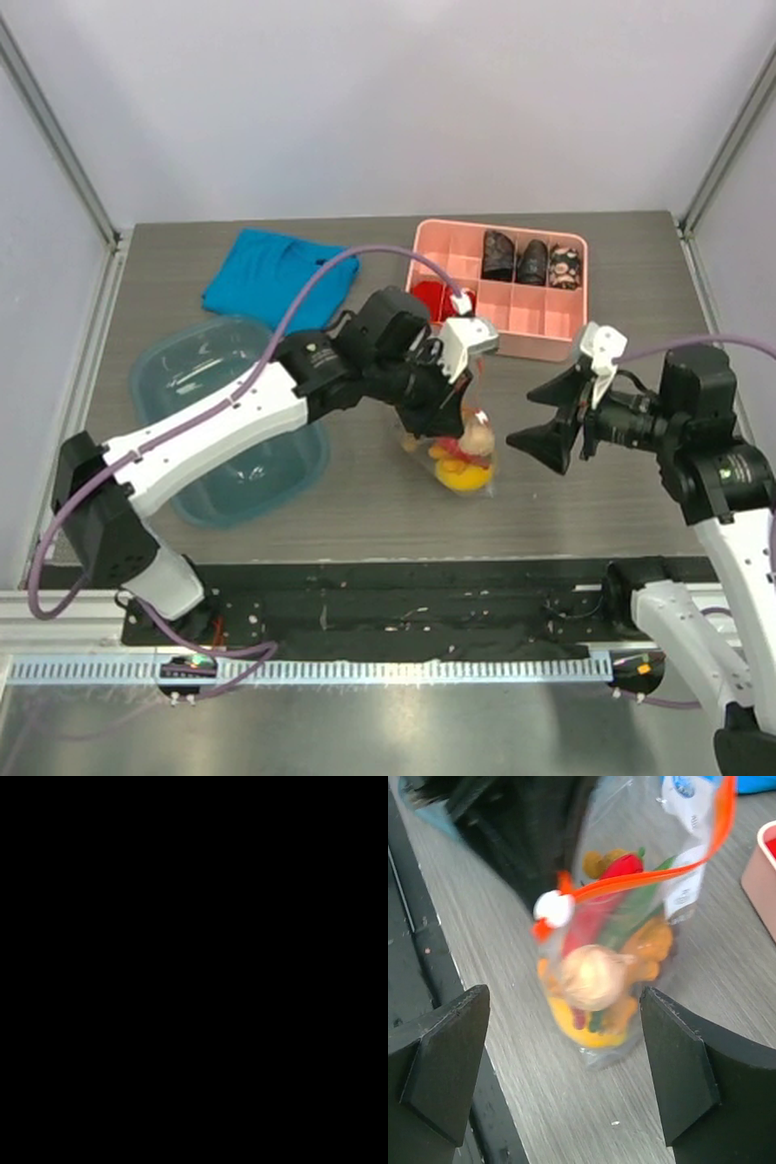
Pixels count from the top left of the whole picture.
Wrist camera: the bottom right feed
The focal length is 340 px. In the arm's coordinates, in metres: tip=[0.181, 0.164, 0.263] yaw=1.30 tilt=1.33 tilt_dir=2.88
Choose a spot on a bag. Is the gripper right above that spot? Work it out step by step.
Bag: pixel (633, 913)
Going straight down, the gripper lands at: (579, 1070)
Offset right in the picture ≈ 0.041 m
Offset up in the picture ≈ 0.069 m
Picture right, in the arm's axes = (cos(yaw), sin(yaw)) = (cos(1.30), sin(1.30)) = (0.267, 0.964)
Picture up, in the arm's axes = (-sin(yaw), cos(yaw)) = (-0.964, 0.267)
Move = offset right × picture right + offset up × picture up = 0.041 × (0.267, 0.964) + 0.069 × (-0.964, 0.267) = (-0.056, 0.058) m
Target = tip + move = (0.181, 0.164) + (-0.056, 0.058) = (0.125, 0.222) m
Length of the move = √((-0.056)² + 0.058²) = 0.081 m
Lined up (within 0.02 m)? 0.081 ≥ 0.02, so no
